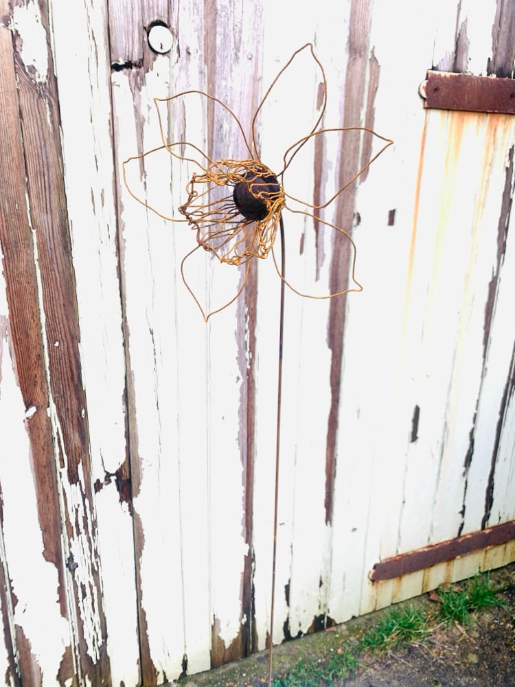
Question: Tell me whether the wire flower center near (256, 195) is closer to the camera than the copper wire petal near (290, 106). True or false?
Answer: True

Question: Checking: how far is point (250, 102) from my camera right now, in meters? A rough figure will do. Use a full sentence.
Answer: The distance between the camera and point (250, 102) comes out to 0.95 m.

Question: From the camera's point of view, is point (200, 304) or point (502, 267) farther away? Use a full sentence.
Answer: Ranking point (502, 267) and point (200, 304) by depth, the farther comes out as point (502, 267).

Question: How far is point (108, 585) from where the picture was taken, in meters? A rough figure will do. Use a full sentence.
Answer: Point (108, 585) is at a depth of 1.08 m.

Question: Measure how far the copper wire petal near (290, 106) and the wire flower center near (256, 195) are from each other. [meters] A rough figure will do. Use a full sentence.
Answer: The distance from the copper wire petal near (290, 106) to the wire flower center near (256, 195) is 0.21 m.

